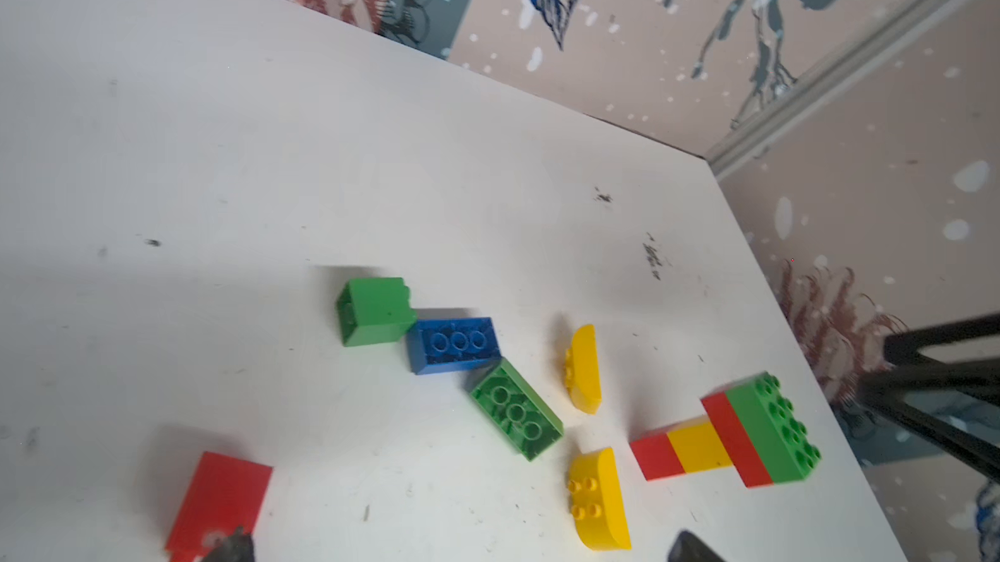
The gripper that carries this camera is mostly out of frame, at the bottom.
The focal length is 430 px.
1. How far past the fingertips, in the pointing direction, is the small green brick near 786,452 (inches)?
5.8
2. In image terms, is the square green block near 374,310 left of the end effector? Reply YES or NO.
YES
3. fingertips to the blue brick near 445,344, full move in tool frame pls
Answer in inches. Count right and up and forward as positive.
(-0.3, -2.5, 7.5)
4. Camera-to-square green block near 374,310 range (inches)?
10.5
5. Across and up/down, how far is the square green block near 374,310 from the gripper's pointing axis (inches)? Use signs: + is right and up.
(-2.0, -1.2)
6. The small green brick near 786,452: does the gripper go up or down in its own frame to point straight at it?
down
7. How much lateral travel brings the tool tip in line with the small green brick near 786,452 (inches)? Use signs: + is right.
8.5
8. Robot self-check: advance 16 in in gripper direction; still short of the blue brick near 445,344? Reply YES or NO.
NO
